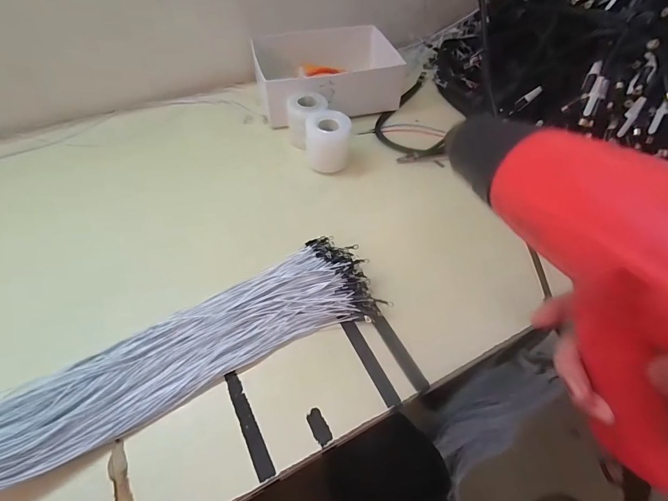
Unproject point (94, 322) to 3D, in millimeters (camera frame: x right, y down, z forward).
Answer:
(-365, 110, 548)

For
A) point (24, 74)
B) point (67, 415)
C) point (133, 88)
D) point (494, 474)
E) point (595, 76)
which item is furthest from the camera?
point (494, 474)

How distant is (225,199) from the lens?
778mm

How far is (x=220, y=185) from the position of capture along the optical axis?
30.39 inches

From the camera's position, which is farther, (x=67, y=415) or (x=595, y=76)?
(x=595, y=76)

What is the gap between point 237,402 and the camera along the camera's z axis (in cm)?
33.5

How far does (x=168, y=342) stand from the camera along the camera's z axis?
35.4 centimetres

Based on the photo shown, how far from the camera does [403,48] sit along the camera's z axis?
0.763 metres

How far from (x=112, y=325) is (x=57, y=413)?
11.24 inches

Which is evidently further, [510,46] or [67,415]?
[510,46]

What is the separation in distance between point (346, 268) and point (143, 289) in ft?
1.419

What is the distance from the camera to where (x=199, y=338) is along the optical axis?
0.358 metres

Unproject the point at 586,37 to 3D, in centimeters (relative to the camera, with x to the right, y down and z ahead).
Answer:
(30.2, -25.6, 43.3)

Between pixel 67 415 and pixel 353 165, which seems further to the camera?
pixel 353 165

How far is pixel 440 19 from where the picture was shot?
80.5cm

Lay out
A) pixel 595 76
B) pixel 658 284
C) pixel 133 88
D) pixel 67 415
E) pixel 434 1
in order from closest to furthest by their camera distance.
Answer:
pixel 658 284, pixel 67 415, pixel 595 76, pixel 133 88, pixel 434 1

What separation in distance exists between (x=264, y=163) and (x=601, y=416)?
28.55 inches

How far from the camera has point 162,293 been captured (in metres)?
0.661

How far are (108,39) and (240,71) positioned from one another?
0.238 m

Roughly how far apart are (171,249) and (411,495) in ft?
1.926

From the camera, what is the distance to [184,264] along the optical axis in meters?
0.710

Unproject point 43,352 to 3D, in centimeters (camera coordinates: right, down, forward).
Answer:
(-37.5, 13.1, 46.4)

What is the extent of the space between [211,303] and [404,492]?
407 mm
